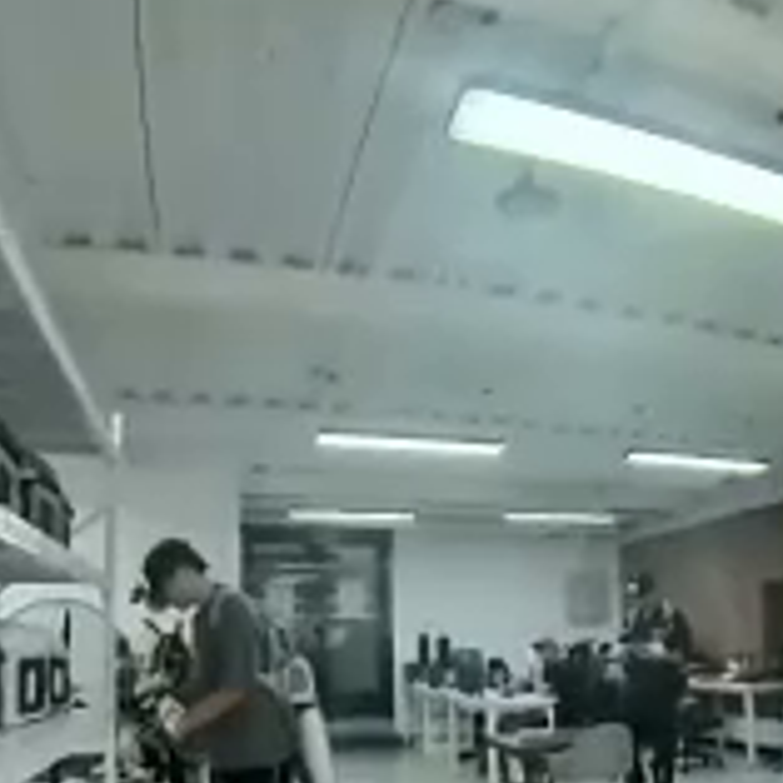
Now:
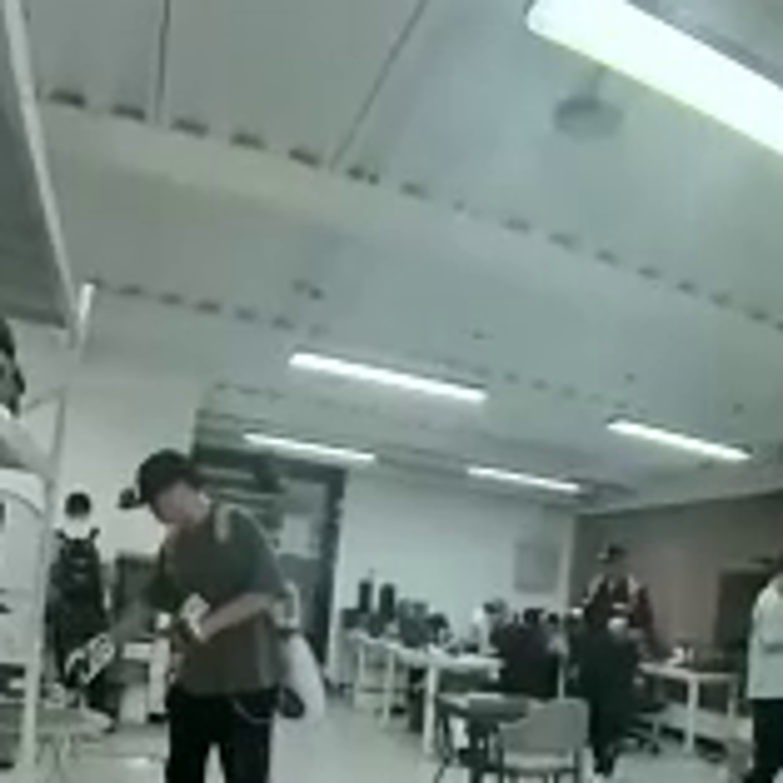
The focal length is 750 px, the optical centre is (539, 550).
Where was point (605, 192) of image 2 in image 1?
[574, 249]
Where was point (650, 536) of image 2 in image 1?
[689, 555]
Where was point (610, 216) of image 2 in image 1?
[585, 270]
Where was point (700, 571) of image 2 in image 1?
[742, 583]
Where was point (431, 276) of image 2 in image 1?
[433, 347]
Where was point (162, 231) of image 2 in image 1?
[181, 342]
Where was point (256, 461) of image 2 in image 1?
[303, 534]
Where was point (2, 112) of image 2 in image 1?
[15, 310]
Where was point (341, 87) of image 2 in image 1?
[315, 198]
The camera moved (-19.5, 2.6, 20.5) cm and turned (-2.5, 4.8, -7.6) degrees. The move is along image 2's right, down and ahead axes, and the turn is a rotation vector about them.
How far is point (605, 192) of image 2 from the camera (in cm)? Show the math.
In image 1: (574, 249)
Lens distortion: too large to triangulate
Estimated depth ≈ 287.4 cm
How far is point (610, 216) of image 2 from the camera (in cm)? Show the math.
In image 1: (585, 270)
Lens distortion: too large to triangulate
Estimated depth ≈ 306.7 cm
